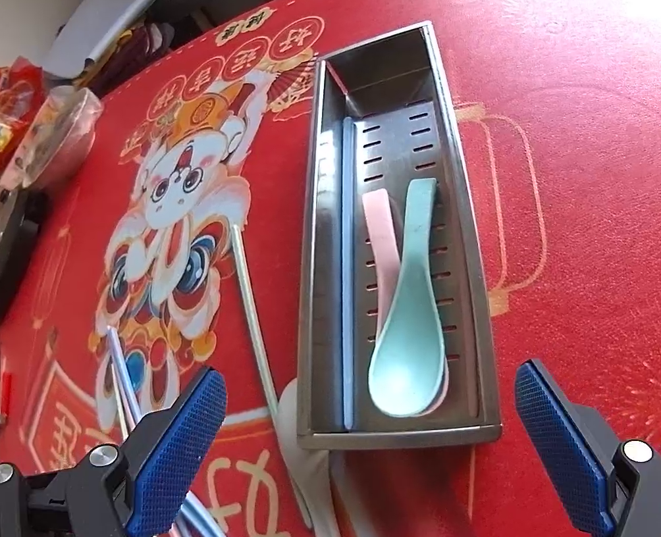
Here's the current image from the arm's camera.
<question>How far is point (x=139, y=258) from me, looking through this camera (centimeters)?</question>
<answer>38</answer>
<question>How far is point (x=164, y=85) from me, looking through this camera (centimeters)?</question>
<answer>54</answer>
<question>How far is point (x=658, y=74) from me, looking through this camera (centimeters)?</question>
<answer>20</answer>
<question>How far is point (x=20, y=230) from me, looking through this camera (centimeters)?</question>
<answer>55</answer>
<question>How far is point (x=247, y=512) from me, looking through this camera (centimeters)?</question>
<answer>23</answer>
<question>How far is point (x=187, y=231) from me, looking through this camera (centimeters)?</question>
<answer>36</answer>
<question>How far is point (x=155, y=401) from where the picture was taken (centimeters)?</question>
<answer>30</answer>
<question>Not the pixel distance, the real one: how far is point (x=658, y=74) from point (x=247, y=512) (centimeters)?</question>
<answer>42</answer>
